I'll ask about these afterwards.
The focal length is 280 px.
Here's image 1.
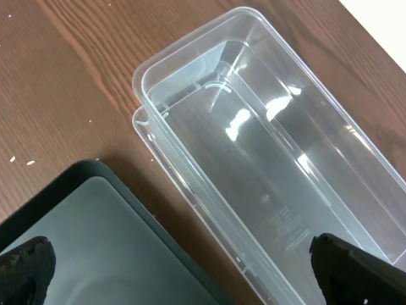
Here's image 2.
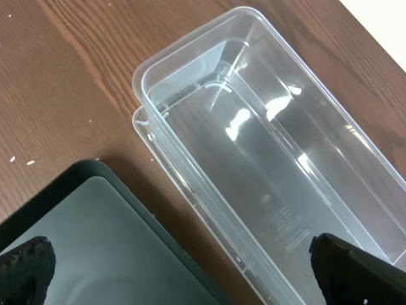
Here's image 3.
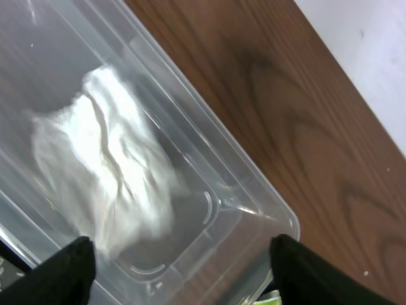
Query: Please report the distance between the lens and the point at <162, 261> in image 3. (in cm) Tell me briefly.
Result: Around 25.7cm.
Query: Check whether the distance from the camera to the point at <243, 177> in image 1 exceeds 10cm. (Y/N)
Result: Y
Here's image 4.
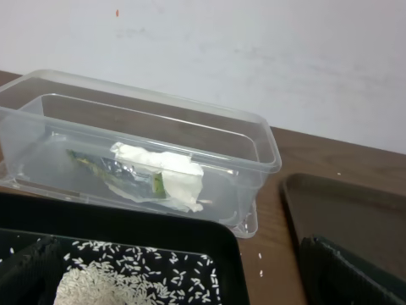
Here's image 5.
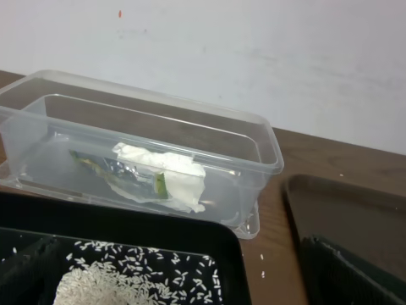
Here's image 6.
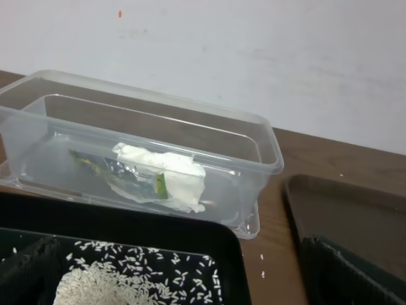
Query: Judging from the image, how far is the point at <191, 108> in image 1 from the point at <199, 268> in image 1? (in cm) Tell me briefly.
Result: Somewhere around 17.3cm.
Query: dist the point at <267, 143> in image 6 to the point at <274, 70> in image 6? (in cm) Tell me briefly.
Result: Close to 27.6cm.
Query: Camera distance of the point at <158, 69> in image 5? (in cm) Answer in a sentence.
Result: It's 57.2cm away.
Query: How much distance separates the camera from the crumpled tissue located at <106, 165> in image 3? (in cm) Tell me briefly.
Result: Looks like 24.1cm.
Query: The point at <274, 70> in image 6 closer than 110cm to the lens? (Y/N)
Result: Y
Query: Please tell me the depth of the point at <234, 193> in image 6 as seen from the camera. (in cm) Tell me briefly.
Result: Roughly 30.5cm.
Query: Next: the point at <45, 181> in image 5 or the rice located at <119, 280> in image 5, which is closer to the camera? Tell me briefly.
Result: Going with the rice located at <119, 280> in image 5.
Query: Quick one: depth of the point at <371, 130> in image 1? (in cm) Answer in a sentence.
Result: It's 36.5cm away.
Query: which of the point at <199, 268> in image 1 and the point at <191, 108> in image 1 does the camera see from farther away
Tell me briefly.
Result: The point at <191, 108> in image 1, I'd say.
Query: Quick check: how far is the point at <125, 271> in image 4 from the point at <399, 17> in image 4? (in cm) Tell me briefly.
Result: Estimated: 61.4cm.
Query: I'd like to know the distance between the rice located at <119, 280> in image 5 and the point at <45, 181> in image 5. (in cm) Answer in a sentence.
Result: That's roughly 15.6cm.
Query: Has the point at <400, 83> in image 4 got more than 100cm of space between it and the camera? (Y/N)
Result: N
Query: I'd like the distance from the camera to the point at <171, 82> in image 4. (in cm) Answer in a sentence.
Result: I'd say 58.3cm.
